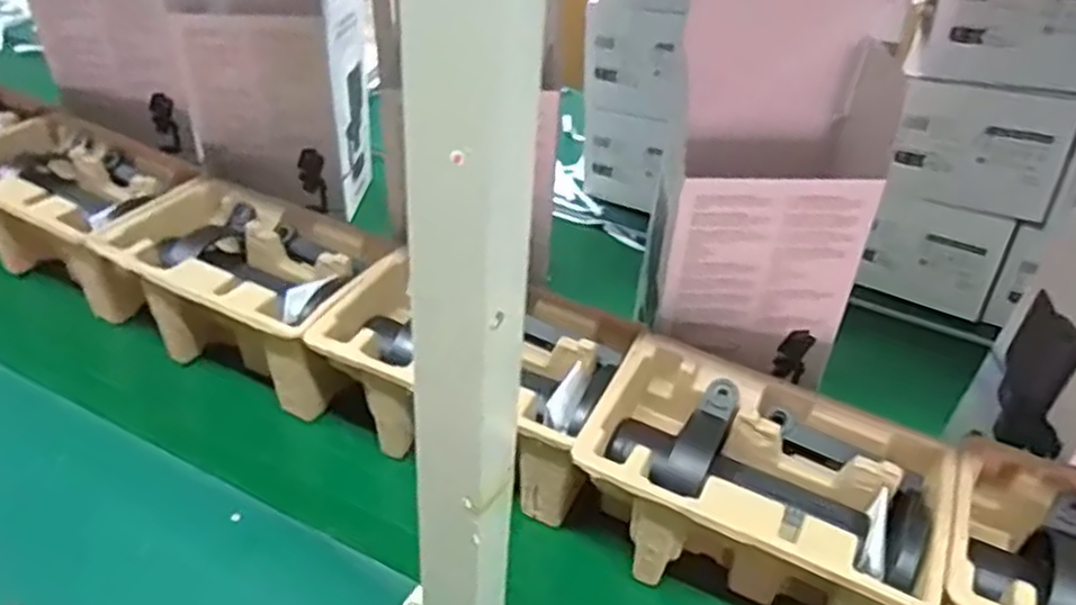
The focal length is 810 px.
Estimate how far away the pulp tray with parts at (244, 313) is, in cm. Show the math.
Edge pixels: (89, 239), (393, 247)
Physical size ~ 26.5 cm
Size in the image = sqrt((393 - 89)**2 + (247 - 239)**2) = 304 px
Distance from the camera = focal length * physical size / size in the image = 810 * 26.5 / 304 = 70.6 cm
